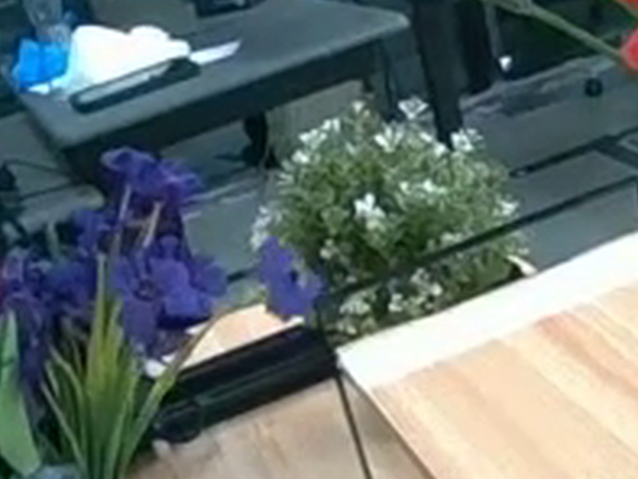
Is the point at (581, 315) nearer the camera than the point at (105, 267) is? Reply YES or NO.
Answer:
NO
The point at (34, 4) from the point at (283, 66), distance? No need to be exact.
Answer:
Approximately 38 cm
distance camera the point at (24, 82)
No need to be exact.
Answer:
Approximately 142 cm
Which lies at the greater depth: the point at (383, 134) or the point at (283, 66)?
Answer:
The point at (283, 66)
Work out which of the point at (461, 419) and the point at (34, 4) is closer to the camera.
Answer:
The point at (461, 419)
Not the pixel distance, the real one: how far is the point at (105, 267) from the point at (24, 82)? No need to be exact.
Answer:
Approximately 106 cm
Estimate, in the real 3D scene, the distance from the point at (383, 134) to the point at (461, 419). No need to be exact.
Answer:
Approximately 25 cm
